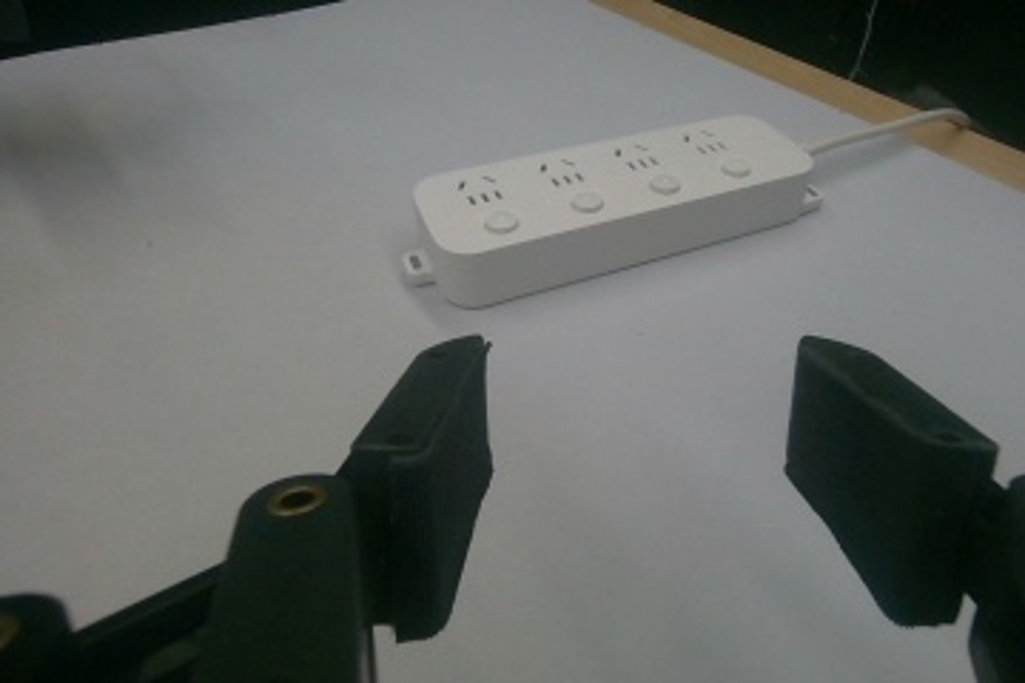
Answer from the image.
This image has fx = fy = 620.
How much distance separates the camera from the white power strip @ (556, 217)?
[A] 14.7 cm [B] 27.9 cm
B
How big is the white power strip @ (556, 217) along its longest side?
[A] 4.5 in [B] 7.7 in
B
